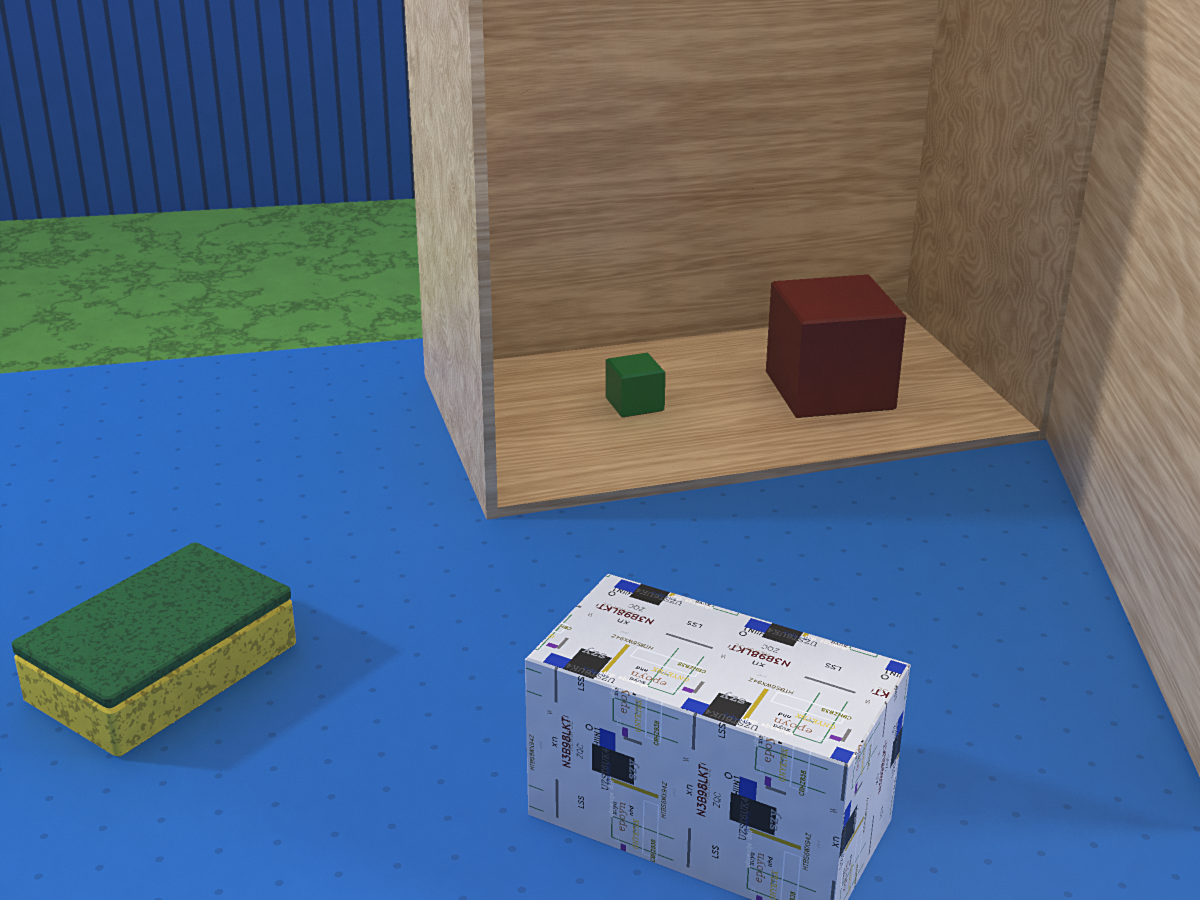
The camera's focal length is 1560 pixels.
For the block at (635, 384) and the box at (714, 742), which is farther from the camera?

block

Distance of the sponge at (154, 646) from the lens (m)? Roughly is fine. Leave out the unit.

0.65

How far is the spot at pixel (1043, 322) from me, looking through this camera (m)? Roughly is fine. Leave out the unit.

0.86

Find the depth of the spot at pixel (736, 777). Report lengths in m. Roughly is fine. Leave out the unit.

0.55

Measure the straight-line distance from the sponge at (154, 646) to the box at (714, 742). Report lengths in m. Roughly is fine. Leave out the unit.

0.25

